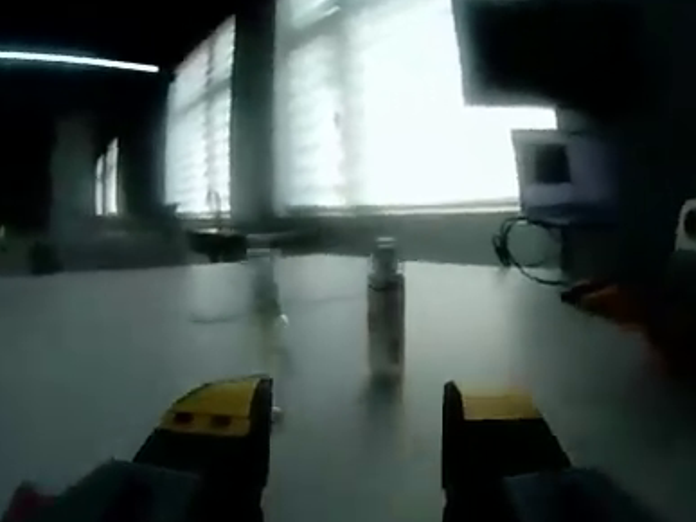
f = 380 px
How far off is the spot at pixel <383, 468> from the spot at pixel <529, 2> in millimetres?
Roughly 1155 millimetres.
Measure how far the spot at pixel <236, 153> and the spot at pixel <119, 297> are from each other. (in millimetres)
Roughly 2304 millimetres.
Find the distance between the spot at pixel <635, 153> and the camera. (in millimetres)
Roughly 877 millimetres.
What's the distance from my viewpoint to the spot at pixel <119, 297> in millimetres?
Roughly 639 millimetres.
